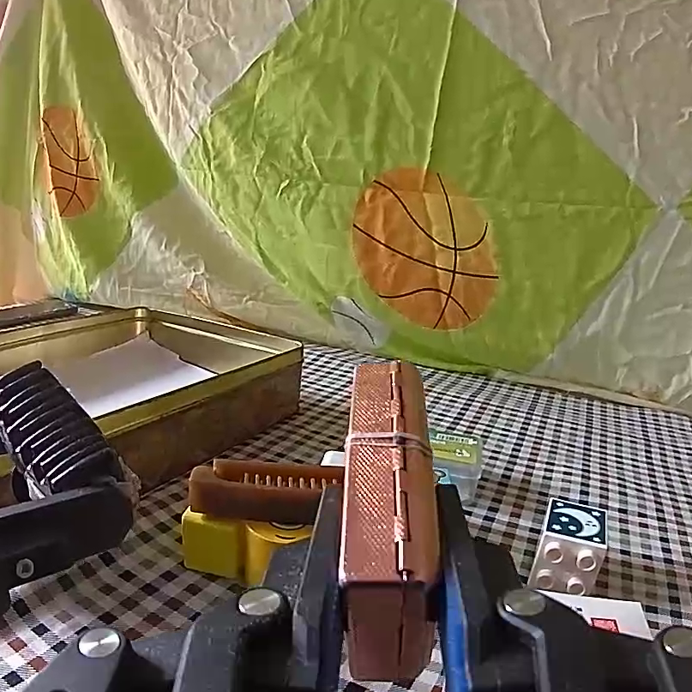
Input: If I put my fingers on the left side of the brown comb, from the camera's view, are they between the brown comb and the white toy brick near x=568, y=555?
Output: no
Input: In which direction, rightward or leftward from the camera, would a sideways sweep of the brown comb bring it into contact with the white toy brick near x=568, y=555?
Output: rightward
